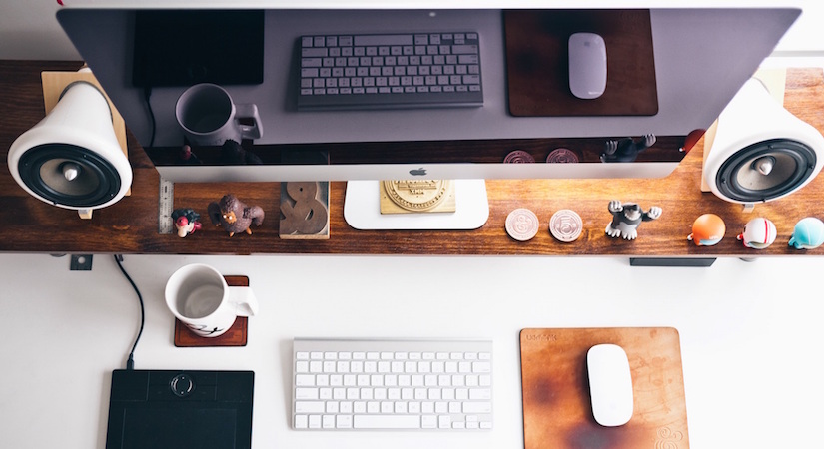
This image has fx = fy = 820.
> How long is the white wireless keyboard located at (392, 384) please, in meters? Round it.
Best guess, 0.27 m.
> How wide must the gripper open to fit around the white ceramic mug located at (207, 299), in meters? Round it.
It measures about 0.12 m.
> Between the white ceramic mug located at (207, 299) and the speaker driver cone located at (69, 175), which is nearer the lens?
The speaker driver cone, I think.
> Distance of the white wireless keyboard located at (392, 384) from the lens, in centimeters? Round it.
It's 111 cm away.
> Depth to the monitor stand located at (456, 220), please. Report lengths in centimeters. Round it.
That's 107 cm.
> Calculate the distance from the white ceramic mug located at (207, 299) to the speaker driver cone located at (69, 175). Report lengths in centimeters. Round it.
That's roughly 26 cm.
